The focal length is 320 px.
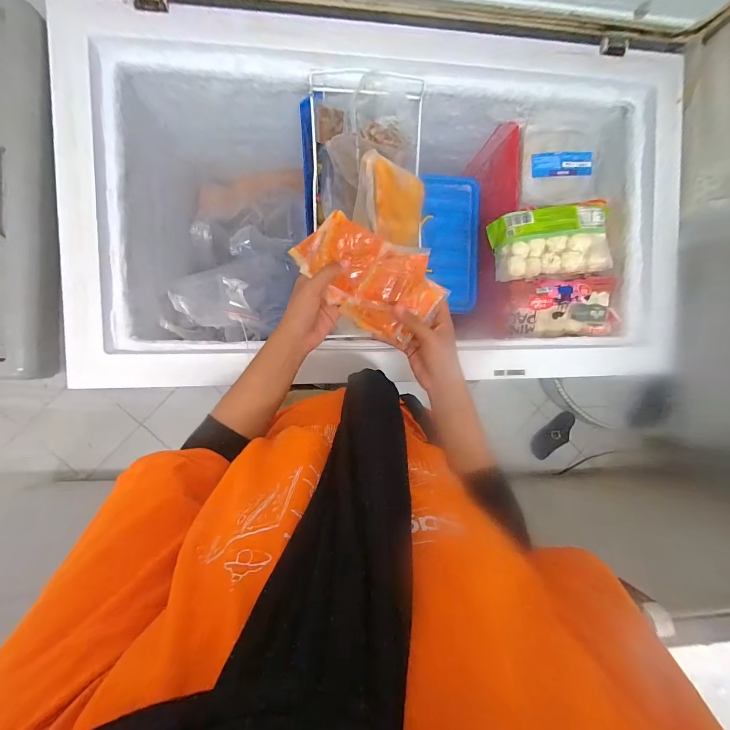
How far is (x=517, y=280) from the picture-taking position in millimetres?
670

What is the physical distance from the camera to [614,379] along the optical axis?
141.7cm

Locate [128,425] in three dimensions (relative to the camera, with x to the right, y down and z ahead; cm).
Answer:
(-93.2, 23.7, 125.1)

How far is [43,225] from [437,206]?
2.548 feet

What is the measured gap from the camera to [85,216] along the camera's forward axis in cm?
50.6

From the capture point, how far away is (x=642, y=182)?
0.615 meters

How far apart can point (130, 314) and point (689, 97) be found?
1116 millimetres

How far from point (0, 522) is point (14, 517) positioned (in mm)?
33

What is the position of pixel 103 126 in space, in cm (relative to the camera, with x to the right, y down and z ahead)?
(-42.8, -39.0, 52.0)

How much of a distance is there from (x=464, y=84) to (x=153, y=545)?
815 millimetres

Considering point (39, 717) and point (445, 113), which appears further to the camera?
point (445, 113)

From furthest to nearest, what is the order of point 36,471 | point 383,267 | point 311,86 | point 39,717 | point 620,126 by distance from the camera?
1. point 36,471
2. point 620,126
3. point 311,86
4. point 383,267
5. point 39,717

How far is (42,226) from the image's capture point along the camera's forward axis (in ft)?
1.624

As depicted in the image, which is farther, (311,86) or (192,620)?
(311,86)

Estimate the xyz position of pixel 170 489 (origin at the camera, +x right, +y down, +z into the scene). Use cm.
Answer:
(-16.6, 10.6, 27.1)

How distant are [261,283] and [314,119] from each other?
0.323m

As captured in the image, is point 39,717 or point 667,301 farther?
point 667,301

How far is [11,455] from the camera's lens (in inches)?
48.11

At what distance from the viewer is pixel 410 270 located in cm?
39.5

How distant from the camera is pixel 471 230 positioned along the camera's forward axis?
31.68 inches

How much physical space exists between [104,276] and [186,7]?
454 millimetres

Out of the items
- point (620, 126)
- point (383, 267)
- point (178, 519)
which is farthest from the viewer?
point (620, 126)

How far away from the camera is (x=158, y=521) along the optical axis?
0.240 meters
